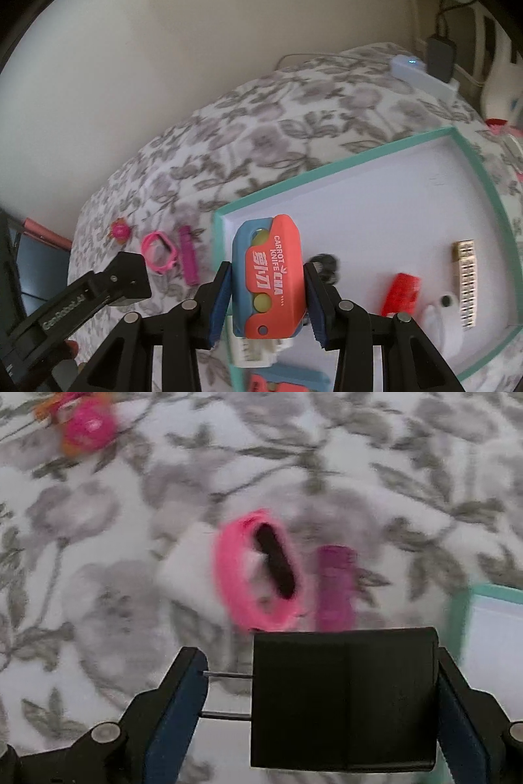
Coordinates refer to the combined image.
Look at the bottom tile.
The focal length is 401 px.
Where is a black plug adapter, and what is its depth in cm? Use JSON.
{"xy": [344, 701], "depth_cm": 9.8}
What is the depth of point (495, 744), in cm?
7.1
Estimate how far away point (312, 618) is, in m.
0.219
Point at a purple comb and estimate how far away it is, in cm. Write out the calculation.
Position in the image: (334, 588)
Edge pixels: (316, 588), (356, 589)
Size in pixels = √((356 − 316)² + (589 − 588)²) = 40 px
Real size ≈ 2.2 cm
Distance = focal length × real size ÷ size in pixels = 401 × 2.2 ÷ 40 = 22.1 cm
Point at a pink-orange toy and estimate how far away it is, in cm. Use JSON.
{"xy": [80, 417], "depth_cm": 21.2}
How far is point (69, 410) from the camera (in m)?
0.212
